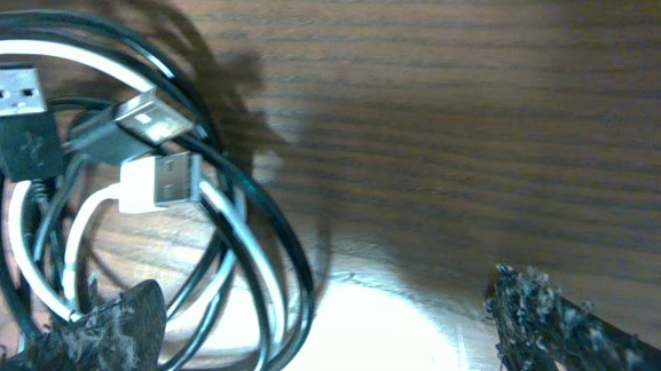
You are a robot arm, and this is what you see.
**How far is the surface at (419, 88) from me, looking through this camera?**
Depth: 3.8 inches.

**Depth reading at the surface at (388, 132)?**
Estimated at 4.0 inches.

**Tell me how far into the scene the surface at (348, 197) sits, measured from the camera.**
Depth: 4.2 inches.

